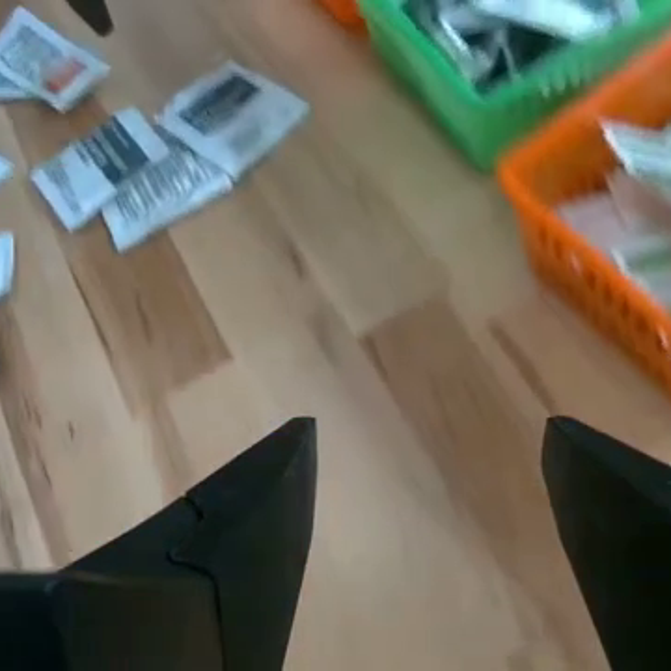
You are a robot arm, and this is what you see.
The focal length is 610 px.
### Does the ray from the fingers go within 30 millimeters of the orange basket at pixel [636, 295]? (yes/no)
No

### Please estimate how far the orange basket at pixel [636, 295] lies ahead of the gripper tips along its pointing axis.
It's 65 millimeters.

